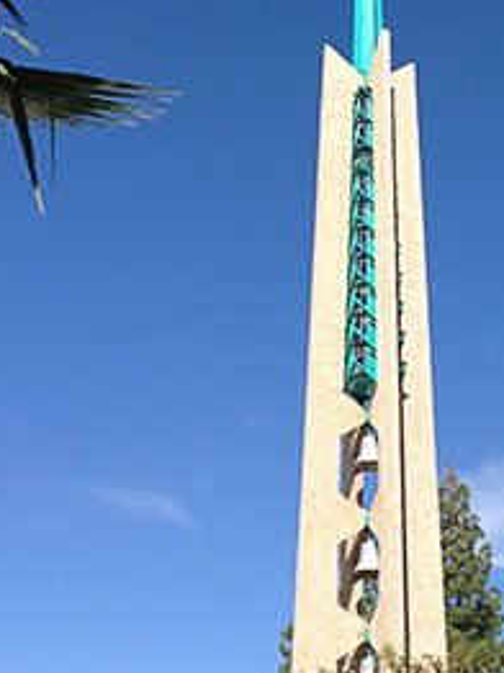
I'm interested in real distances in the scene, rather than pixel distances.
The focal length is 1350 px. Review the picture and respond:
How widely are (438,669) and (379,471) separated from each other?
253 inches

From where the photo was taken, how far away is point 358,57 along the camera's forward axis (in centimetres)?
3971

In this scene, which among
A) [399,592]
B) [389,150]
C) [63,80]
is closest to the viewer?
[63,80]

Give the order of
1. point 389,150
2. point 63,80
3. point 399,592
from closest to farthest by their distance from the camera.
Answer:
point 63,80, point 399,592, point 389,150

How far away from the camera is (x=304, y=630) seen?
3174cm

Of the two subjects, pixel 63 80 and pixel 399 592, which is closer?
pixel 63 80

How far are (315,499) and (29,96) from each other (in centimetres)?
2525

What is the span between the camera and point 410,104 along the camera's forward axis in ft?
127

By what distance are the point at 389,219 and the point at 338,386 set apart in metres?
5.26

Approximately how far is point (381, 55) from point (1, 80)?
32224 mm

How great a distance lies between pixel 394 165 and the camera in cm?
3773

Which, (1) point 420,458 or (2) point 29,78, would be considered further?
(1) point 420,458

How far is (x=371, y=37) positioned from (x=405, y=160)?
4.72 meters

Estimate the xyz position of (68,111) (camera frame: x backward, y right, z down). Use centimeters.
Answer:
(-866, -117, -144)

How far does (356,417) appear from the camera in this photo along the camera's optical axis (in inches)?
1359

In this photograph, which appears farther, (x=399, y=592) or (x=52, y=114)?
(x=399, y=592)

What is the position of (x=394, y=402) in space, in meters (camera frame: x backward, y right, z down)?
(-34.09, 3.60, 1.64)

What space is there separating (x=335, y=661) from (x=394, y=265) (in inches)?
412

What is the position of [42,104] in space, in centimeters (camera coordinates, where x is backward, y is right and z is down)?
(-866, -134, -149)

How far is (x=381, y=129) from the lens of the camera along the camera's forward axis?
125ft

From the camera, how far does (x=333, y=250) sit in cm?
3551

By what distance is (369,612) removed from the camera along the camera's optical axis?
123 ft

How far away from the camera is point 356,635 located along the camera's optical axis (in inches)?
1278
